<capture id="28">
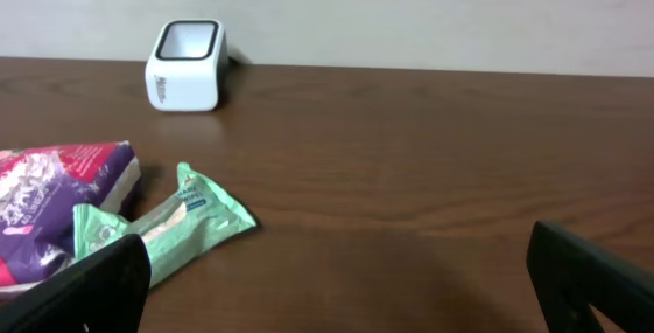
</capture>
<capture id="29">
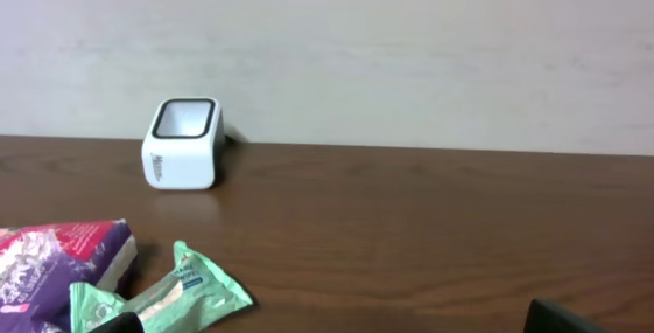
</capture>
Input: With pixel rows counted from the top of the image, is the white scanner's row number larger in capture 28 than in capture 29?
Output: No.
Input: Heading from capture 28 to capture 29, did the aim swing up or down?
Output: Up.
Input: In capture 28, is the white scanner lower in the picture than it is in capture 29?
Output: No.
